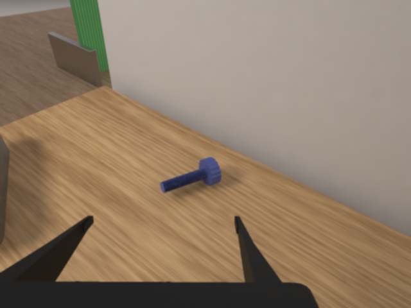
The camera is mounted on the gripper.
Q1. I want to know how far the bolt at pixel (204,173) is from the camera. Measure in centimetres. Round it. Say it as you would aloud.
A1. thirty-five centimetres

Q2. How far from the camera would you say the spot at pixel (357,184) is (centimetres)? Round it. Say it as you would aloud.
A2. thirty-six centimetres

Q3. Which of the spot at pixel (105,74) and the spot at pixel (356,160) is the camera farther from?
A3. the spot at pixel (105,74)

Q4. Depth reading at the spot at pixel (380,184) (centimetres)? Round it. Say it as you would aloud.
A4. thirty-four centimetres

Q5. What's the distance from my viewpoint to the spot at pixel (158,23) (centimetres)? Round it. Say it as you would aloud.
A5. forty-three centimetres

